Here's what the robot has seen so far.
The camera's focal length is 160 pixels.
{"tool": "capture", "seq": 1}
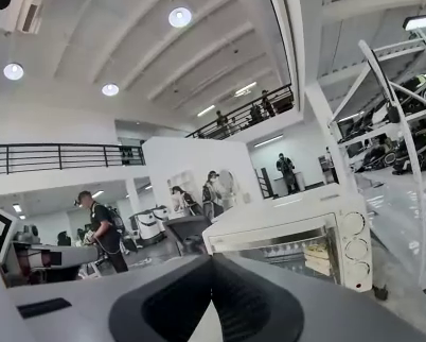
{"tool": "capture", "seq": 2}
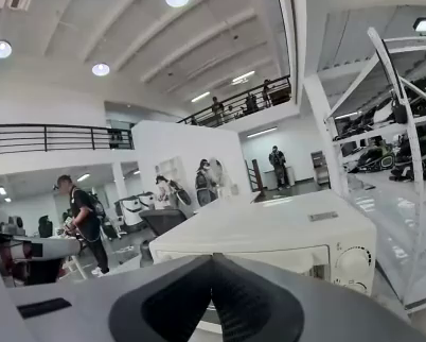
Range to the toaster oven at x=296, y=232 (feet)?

roughly 0.7 feet

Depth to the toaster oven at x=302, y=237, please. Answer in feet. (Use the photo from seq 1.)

roughly 1.0 feet

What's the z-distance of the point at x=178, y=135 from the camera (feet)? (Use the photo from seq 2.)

roughly 14.1 feet

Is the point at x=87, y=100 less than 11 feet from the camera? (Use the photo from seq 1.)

no

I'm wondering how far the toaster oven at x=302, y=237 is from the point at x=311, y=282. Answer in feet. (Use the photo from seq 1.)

roughly 1.0 feet

